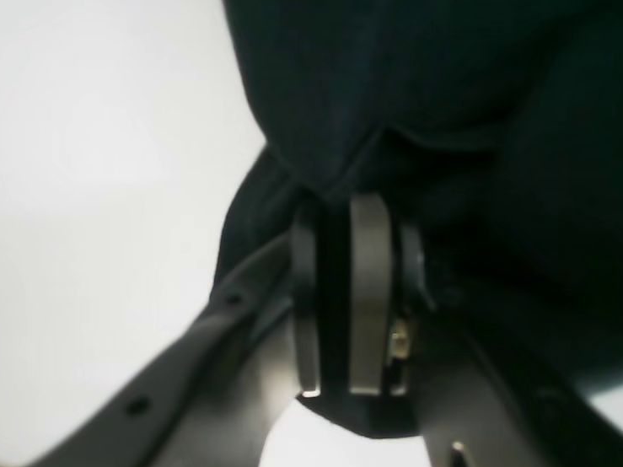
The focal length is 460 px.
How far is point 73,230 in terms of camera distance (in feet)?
0.718

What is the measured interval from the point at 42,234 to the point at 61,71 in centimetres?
8.0

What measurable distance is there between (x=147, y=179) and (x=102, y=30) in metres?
0.055

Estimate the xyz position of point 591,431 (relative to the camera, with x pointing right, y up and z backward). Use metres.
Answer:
(0.036, -0.026, -0.055)

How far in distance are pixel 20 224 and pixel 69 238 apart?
0.029 meters

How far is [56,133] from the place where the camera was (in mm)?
202

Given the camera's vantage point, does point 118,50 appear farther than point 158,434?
Yes

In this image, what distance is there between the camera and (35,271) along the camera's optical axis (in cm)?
23.9

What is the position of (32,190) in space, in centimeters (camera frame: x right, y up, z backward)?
(-12.5, 1.9, -21.9)

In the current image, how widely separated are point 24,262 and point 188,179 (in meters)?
0.114

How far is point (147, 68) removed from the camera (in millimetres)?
176

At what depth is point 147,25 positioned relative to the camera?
0.169 meters

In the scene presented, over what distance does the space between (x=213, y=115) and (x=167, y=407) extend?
0.421ft

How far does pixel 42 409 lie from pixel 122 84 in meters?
0.205

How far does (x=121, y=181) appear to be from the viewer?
0.199 meters

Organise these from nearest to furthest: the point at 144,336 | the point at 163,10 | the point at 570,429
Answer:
the point at 570,429 → the point at 163,10 → the point at 144,336

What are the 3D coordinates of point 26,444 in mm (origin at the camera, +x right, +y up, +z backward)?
(-178, -133, -296)

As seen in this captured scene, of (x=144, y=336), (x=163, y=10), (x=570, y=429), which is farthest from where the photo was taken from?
(x=144, y=336)

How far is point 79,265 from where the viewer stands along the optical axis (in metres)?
0.226

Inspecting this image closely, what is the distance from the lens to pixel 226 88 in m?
0.166

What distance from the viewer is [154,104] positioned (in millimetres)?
180

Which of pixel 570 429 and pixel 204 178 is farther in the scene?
pixel 204 178
